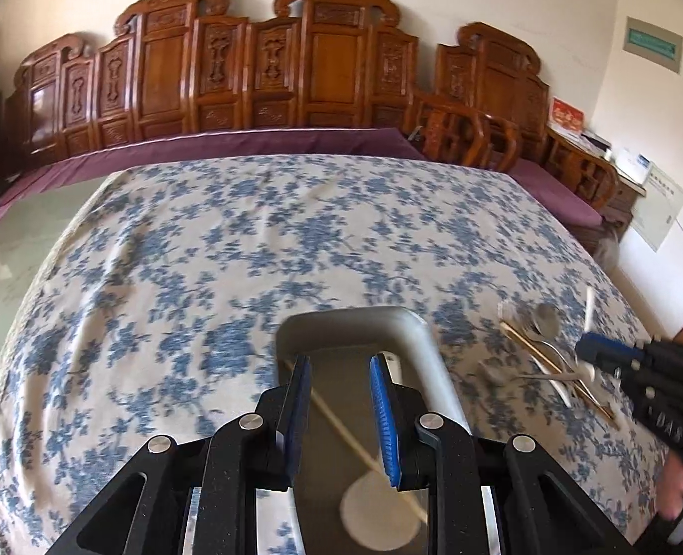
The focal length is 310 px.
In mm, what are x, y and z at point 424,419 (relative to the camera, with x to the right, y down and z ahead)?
(24, 40, 79)

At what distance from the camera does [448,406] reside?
19.9cm

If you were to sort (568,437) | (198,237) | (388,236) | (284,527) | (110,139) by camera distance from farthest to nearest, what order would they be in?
(110,139), (388,236), (198,237), (568,437), (284,527)

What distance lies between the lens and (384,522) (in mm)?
149

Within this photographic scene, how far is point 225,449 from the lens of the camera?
2.55 inches

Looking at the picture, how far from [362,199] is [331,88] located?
86.4cm

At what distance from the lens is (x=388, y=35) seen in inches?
38.32

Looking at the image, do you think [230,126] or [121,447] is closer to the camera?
[121,447]

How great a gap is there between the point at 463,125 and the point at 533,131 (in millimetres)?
817

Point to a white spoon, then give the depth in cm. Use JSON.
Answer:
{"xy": [377, 514], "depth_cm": 15.4}

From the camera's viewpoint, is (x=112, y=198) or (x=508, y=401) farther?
(x=112, y=198)

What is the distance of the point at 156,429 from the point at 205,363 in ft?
0.254

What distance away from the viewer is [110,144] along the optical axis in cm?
96.3

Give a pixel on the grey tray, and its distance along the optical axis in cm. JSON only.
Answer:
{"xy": [422, 342], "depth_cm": 24.2}

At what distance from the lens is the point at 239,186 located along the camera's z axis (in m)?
0.485

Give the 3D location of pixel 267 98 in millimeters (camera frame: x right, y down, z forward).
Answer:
(-292, -712, 1047)

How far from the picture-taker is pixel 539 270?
1.358 feet

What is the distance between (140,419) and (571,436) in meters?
0.410

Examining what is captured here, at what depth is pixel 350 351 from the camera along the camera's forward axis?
0.272 m
